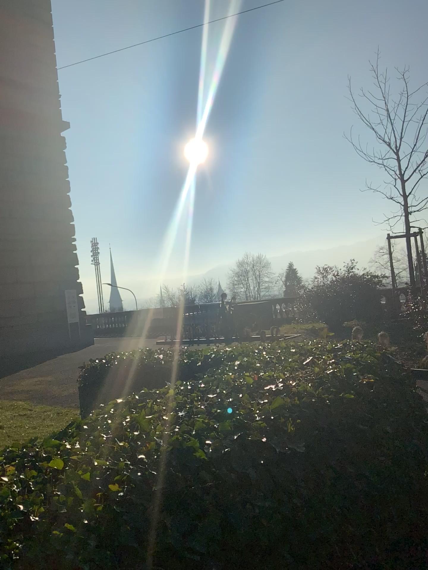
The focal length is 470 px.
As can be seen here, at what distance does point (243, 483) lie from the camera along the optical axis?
149 centimetres

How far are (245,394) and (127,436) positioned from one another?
0.60 m

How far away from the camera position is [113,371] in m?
4.58

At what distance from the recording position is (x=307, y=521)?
164cm

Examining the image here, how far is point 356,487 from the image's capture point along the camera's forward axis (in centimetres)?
187

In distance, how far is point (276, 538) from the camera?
1.45 meters

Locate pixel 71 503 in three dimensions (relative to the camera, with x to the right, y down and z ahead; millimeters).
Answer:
(-349, 553, 1167)

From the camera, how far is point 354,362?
2775 millimetres

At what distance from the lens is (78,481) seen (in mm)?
1253

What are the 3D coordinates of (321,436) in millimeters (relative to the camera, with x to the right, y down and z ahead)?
(443, 648, 1945)

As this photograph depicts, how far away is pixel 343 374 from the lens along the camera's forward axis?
8.27ft

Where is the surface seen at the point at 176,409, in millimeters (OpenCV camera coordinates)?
(-148, 527, 1906)

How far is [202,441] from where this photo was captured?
1611mm

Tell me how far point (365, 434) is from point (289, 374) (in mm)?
444

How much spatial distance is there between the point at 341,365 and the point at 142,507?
5.64 feet
